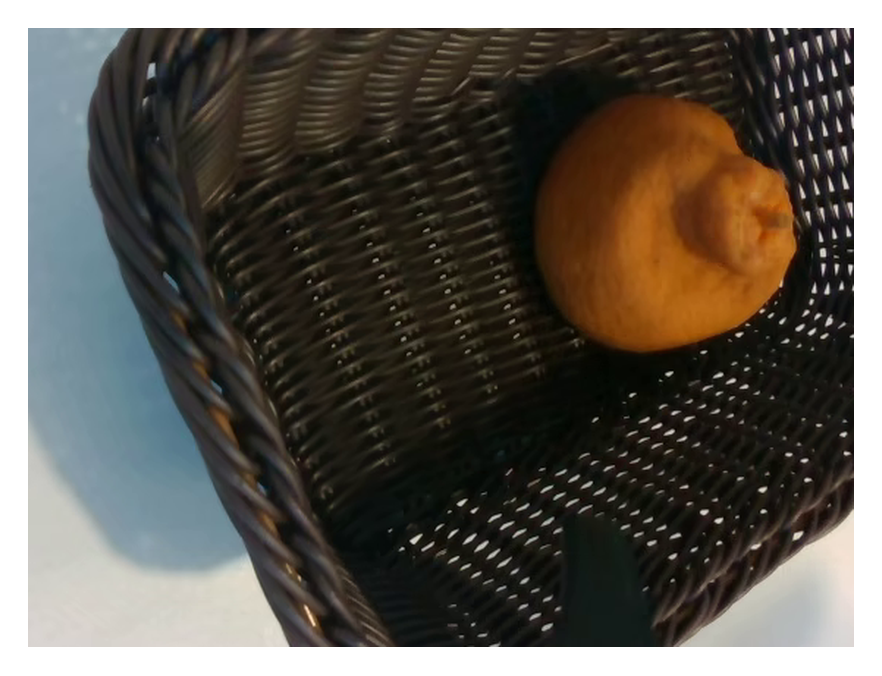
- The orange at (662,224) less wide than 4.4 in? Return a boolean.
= true
